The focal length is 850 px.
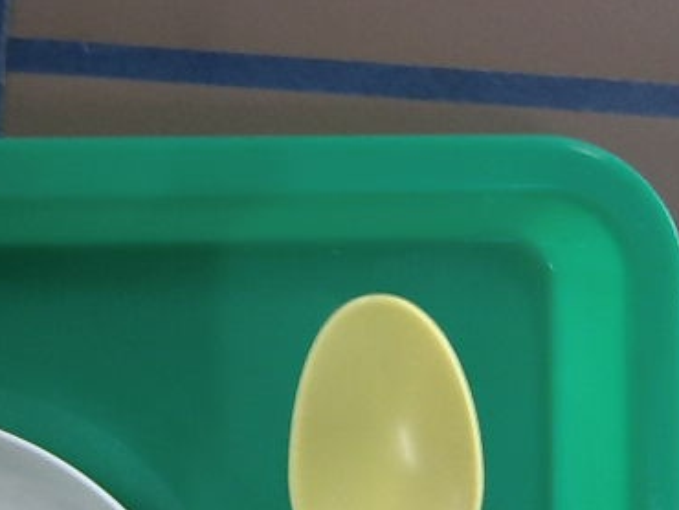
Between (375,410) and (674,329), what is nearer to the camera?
(375,410)

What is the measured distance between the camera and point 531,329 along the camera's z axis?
8.85 inches

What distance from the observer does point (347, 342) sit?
0.495 feet

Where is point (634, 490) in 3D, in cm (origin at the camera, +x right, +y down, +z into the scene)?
(7.5, 6.0, 21.9)

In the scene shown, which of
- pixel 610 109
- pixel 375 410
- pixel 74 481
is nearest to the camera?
pixel 375 410

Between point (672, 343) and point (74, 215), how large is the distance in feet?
0.50

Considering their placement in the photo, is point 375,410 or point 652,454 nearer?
point 375,410

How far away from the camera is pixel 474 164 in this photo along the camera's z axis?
8.18 inches

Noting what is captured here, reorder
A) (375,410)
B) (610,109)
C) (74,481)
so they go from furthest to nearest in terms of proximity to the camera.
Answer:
(610,109) → (74,481) → (375,410)

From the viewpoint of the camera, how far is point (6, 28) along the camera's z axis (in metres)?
0.23

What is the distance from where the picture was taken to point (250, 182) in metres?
0.20

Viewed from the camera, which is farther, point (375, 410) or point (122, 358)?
point (122, 358)

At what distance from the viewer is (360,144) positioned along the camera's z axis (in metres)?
0.20

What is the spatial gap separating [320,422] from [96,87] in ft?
0.41

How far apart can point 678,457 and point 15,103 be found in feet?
0.64

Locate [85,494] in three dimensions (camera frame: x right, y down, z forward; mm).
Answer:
(-62, 59, 208)

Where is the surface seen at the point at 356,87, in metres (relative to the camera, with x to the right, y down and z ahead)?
(0.005, -0.045, 0.230)

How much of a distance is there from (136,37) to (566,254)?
0.418 feet

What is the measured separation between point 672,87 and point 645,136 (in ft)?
0.05

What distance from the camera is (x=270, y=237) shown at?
22.0 cm

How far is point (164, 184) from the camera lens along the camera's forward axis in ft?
0.67

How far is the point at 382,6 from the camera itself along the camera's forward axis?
234 millimetres
